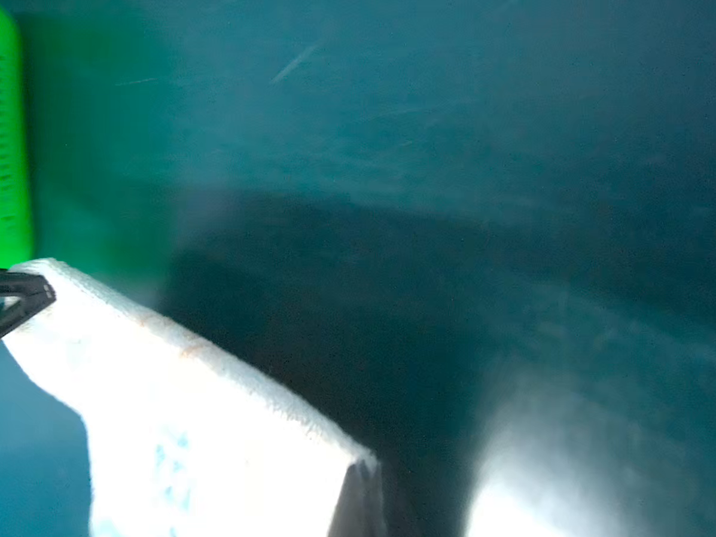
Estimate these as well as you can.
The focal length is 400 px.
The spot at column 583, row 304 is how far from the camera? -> 11.5cm.
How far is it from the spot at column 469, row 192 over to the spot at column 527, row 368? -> 5.5cm.
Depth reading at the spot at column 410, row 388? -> 15.1cm.
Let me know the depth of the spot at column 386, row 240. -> 14.9cm.
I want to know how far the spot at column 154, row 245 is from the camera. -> 23.6cm.
